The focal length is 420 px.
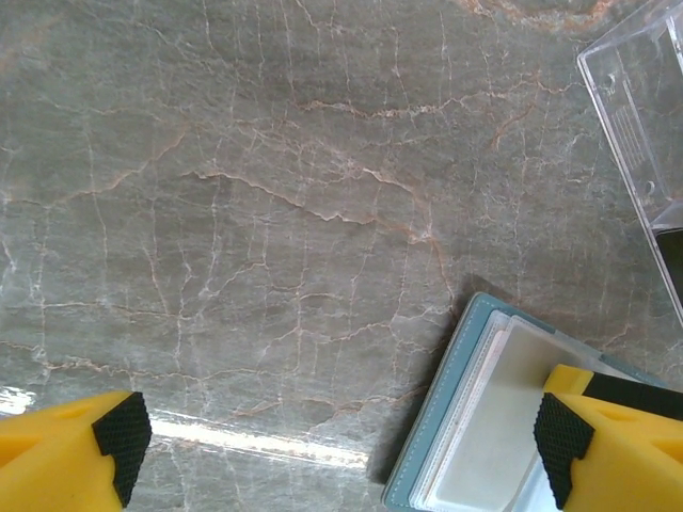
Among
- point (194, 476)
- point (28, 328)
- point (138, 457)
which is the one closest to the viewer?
point (138, 457)

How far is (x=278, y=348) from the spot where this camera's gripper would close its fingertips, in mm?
79

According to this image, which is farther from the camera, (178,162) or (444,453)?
(444,453)

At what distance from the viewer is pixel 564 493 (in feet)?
0.270

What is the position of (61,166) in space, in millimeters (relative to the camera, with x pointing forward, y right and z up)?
(137, -91, 30)

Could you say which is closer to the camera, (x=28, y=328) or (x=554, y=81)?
(x=28, y=328)

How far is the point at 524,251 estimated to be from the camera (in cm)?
20.2

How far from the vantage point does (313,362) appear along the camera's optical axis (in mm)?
175

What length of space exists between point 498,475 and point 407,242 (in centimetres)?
12.1

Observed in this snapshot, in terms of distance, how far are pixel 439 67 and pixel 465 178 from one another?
4.8 cm

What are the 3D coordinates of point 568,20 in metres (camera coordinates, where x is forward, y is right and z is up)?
(0.192, 0.107, 0.109)

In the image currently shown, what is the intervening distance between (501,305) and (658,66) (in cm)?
15.2

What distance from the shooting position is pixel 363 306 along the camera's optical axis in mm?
178

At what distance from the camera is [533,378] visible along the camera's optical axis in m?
0.195

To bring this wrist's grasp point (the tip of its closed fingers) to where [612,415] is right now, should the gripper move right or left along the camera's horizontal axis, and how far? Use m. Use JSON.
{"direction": "right", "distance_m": 0.050}

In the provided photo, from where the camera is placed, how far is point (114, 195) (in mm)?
143

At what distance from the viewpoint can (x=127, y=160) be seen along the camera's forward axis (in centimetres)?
14.3

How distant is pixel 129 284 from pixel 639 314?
25.9 cm

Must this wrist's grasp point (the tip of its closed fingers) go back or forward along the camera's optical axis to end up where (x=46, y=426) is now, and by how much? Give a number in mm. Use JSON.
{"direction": "back", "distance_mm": 21}

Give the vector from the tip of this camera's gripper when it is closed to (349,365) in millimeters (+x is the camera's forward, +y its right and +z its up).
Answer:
(87, 4, -12)

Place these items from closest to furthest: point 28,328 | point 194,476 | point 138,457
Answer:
1. point 138,457
2. point 28,328
3. point 194,476

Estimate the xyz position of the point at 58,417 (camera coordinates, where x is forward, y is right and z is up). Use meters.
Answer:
(0.077, -0.051, -0.030)

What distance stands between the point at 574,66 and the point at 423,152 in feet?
0.298

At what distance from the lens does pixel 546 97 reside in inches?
7.65

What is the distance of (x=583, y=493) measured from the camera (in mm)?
77

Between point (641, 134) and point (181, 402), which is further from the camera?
point (641, 134)

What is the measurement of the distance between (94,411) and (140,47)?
11.8 centimetres
